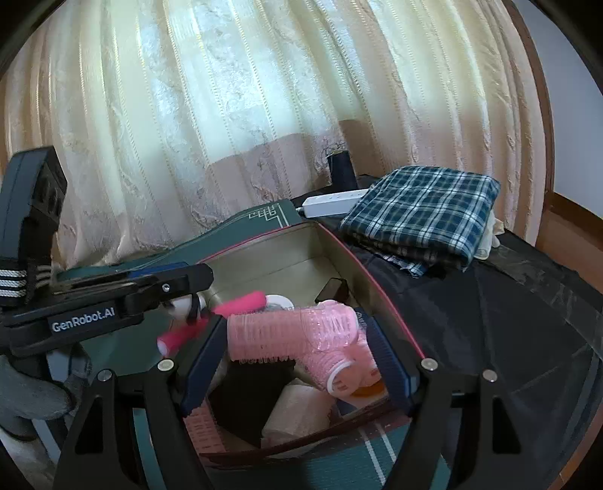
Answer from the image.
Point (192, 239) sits 558 mm from the camera.
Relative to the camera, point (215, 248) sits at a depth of 459 mm.
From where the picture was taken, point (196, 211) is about 518 mm away.
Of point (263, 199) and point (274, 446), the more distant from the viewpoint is point (263, 199).
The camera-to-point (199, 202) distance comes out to 507 mm.
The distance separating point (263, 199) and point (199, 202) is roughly 164 mm.
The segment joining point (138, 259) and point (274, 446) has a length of 654 mm.
